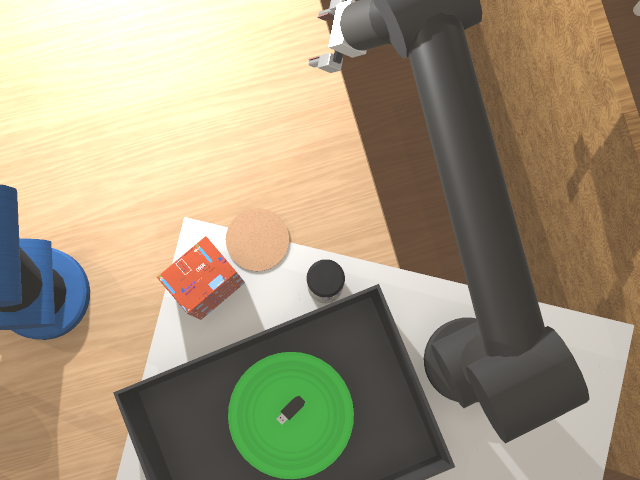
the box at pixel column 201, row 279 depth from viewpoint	1.44 meters.
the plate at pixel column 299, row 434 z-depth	1.57 meters.
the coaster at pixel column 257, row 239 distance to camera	1.61 meters.
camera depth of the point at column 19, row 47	1.65 meters.
